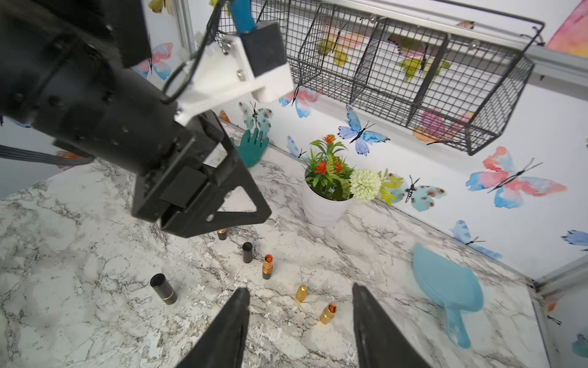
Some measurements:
Prompt: Is the white flower pot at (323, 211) left or right of the gripper, and by how much in cm?
Response: 5.9 cm to the right

Prompt: distance from camera to the white flower pot in cm?
Response: Approx. 45.4 cm

